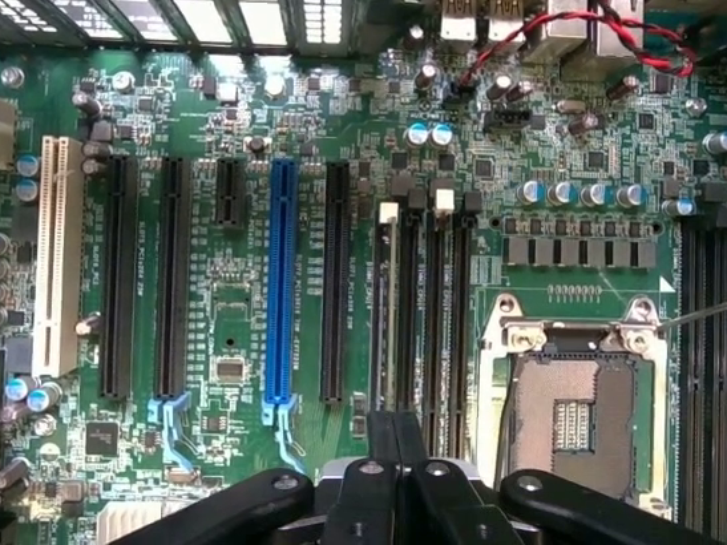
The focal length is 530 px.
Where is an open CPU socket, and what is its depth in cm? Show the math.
Position in the image: (578, 404)
Opposite edges: (478, 402), (665, 406)
Size in the image = sqrt((665 - 478)**2 + (406 - 402)**2) = 187 px
Physical size ~ 7.6 cm
Distance = focal length * physical size / size in the image = 530 * 7.6 / 187 = 21.5 cm
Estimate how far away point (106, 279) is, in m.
0.190
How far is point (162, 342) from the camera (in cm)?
19.0
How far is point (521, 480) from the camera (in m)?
0.111
